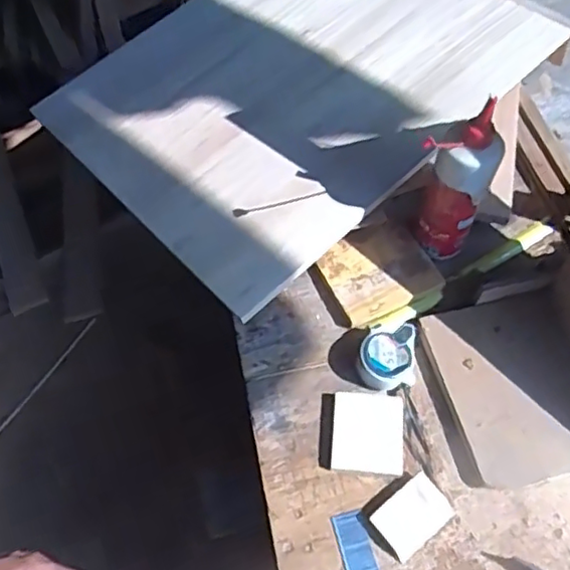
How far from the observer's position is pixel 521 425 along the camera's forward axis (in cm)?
66.4

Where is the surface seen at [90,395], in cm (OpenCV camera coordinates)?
(-38.7, 22.0, 126.2)

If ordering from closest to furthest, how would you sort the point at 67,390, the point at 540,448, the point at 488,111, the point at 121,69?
the point at 488,111, the point at 540,448, the point at 121,69, the point at 67,390

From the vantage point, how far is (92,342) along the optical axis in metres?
1.263

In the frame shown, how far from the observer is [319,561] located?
0.607 metres

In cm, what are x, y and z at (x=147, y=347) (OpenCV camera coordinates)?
(-27.8, 12.5, 127.1)

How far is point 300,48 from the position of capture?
892 mm

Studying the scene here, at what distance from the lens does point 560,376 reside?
26.93 inches

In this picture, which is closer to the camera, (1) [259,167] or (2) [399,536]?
(2) [399,536]

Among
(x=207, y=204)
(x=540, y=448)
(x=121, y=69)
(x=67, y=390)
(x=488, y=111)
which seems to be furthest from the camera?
(x=67, y=390)

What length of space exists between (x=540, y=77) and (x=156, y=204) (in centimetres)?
60.0

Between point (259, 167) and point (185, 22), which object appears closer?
point (259, 167)

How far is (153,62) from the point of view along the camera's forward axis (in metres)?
0.933

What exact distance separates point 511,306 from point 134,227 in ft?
2.509

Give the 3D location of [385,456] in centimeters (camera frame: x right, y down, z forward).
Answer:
(10.3, 17.5, 64.2)

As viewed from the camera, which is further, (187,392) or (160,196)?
(187,392)

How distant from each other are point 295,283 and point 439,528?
0.290m

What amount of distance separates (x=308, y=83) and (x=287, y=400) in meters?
0.438

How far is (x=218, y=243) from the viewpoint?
2.391 feet

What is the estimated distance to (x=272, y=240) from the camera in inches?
28.54

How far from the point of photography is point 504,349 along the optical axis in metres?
0.708

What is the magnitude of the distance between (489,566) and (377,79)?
0.597 metres

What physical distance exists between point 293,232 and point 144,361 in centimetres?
65.3
